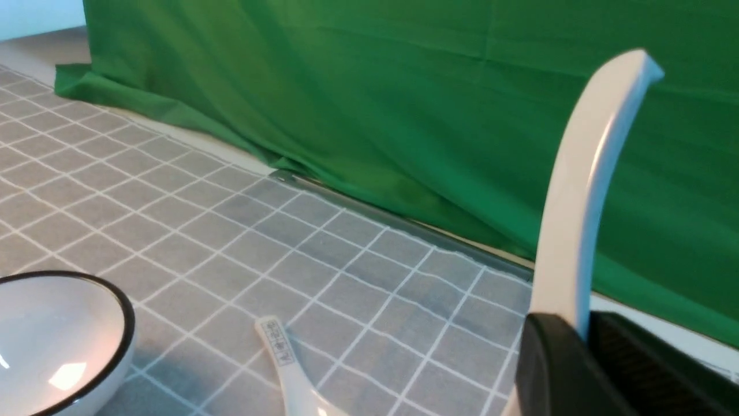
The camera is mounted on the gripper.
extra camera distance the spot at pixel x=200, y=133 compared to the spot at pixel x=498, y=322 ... 0.195 meters
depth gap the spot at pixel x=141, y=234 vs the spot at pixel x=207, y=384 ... 0.112 meters
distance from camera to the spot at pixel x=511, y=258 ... 0.458 meters
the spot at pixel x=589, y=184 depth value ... 0.106 meters
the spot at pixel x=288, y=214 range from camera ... 0.477 meters
